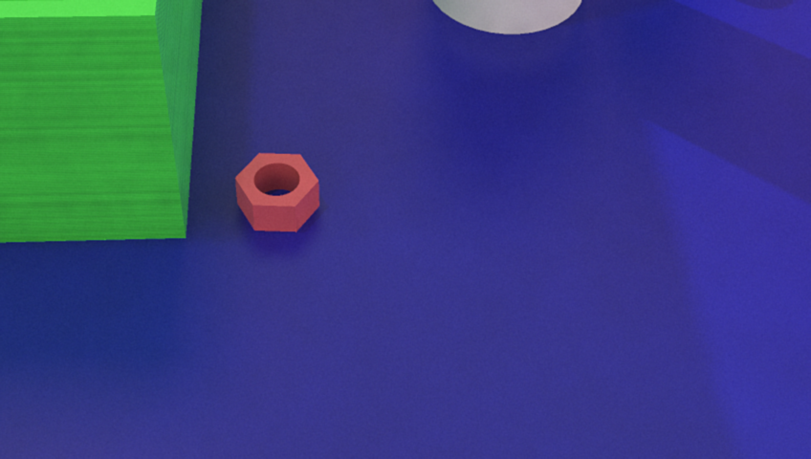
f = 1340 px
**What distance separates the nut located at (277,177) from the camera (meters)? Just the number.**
0.366

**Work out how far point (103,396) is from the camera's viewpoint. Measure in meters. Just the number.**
0.322

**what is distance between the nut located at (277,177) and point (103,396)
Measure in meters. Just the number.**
0.079

